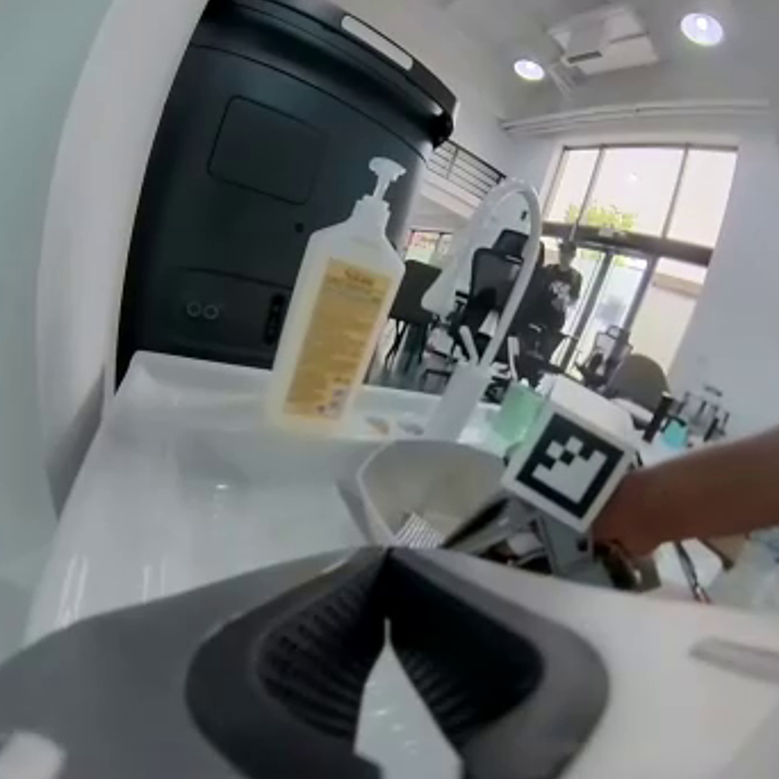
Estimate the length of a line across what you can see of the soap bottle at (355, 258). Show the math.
Real span ≈ 31.1 cm
Edge pixels: (298, 429), (388, 161)
Apparent span = sqrt((388 - 298)^2 + (429 - 161)^2) = 283 px
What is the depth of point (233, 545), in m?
0.26
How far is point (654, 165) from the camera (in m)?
4.04
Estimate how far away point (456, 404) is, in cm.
51.6
